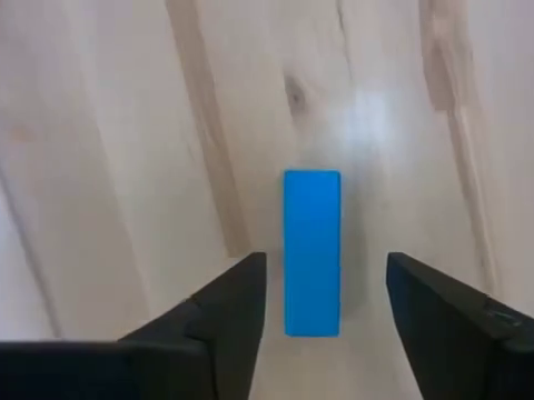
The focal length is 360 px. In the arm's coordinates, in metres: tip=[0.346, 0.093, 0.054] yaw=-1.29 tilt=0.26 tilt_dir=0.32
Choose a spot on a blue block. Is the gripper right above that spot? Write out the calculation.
Blue block: at (310, 187)
Going straight down, the gripper lands at: (321, 240)
Offset right in the image ≈ -0.004 m
Offset up in the image ≈ 0.023 m
Image right, in the arm's axes = (cos(yaw), sin(yaw)) = (cos(-1.29), sin(-1.29)) = (0.277, -0.961)
Image up, in the arm's axes = (-sin(yaw), cos(yaw)) = (0.961, 0.277)
Move = offset right × image right + offset up × image up = -0.004 × (0.277, -0.961) + 0.023 × (0.961, 0.277) = (0.021, 0.010) m
New position = tip + move = (0.346, 0.093) + (0.021, 0.010) = (0.367, 0.103) m
Distance to move = √(0.021² + 0.010²) = 0.023 m
Lined up (within 0.02 m)? 0.023 ≥ 0.02, so no
